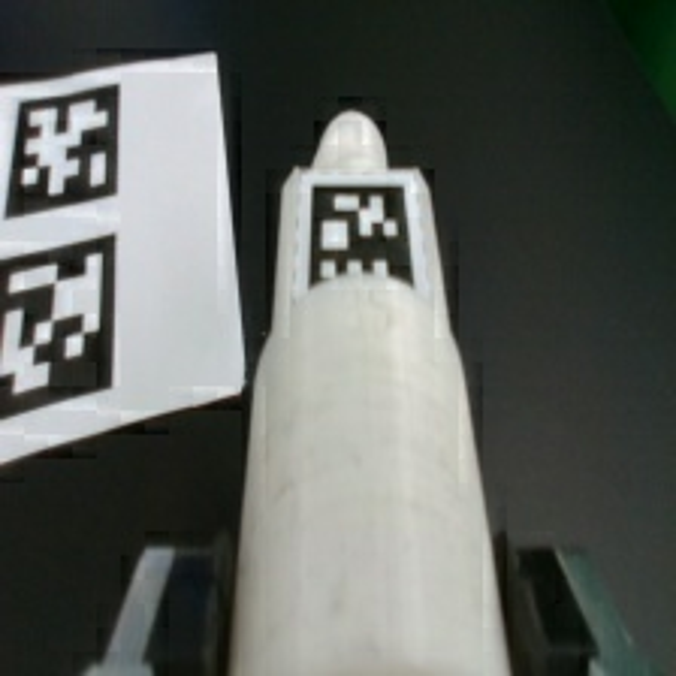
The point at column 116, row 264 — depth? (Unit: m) 0.203 metres.
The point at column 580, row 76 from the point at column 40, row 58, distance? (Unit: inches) 11.5 inches.
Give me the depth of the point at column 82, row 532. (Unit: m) 0.162 metres.
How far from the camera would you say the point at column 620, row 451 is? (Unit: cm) 18.3 centimetres.
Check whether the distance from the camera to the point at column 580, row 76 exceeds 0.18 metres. Yes.
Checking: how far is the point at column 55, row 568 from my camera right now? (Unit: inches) 6.2 inches.
